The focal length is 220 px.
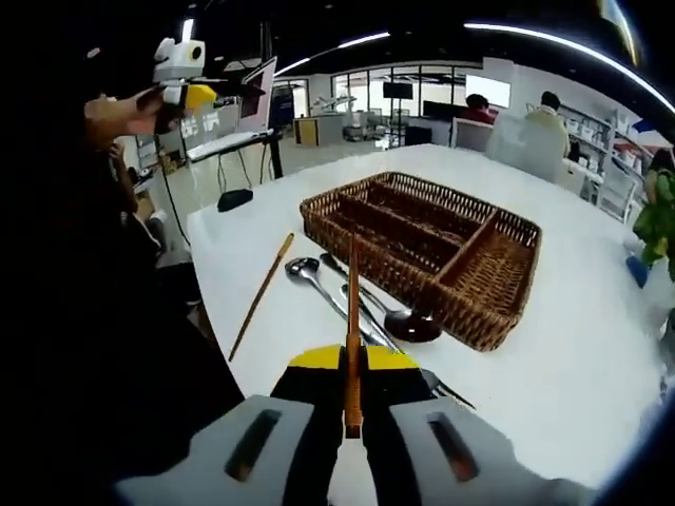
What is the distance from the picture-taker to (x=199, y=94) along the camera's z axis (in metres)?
0.162

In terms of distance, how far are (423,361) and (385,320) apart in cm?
6.1

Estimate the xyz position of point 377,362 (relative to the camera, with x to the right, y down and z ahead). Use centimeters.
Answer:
(1.2, 5.3, 9.0)

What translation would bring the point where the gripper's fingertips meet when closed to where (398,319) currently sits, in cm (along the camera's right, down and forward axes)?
(3.9, 2.1, 8.9)

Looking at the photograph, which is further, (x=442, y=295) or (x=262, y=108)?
(x=262, y=108)

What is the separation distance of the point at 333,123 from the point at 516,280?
210.99 inches

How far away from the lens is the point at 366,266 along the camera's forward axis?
281 millimetres

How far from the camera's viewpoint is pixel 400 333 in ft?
0.659

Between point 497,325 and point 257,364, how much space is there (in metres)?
0.233

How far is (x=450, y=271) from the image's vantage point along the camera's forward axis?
0.236 meters

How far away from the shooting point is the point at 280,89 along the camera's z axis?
5192 mm

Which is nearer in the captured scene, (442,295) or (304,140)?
(442,295)

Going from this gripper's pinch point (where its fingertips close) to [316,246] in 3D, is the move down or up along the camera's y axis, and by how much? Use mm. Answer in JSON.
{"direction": "up", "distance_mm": 55}

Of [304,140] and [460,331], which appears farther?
[304,140]

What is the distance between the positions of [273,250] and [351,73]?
681.9 centimetres

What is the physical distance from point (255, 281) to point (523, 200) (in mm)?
726

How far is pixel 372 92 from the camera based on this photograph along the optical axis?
506.8cm

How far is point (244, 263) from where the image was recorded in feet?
1.062

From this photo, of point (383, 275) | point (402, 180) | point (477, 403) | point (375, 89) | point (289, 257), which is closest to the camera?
point (477, 403)

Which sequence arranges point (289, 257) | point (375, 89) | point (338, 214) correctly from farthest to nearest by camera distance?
1. point (375, 89)
2. point (338, 214)
3. point (289, 257)

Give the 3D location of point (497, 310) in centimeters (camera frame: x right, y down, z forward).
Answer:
(17.9, 7.9, 22.0)

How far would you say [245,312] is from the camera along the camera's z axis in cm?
24.3

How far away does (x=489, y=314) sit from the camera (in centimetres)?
16.6

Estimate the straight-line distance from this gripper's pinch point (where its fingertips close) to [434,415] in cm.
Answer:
8.0

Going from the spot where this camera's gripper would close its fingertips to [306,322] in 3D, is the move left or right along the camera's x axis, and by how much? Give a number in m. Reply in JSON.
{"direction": "left", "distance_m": 0.059}

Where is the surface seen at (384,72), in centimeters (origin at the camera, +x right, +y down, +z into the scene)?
(94.5, -473.2, 467.1)

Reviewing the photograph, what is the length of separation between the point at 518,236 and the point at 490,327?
25.3cm
